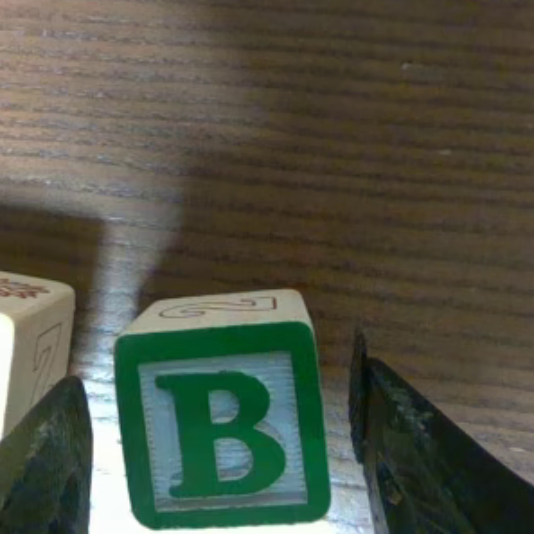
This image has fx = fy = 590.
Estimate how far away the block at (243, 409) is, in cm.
8.5
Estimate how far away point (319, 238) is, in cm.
11.3
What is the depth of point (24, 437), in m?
0.072
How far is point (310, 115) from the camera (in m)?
0.113
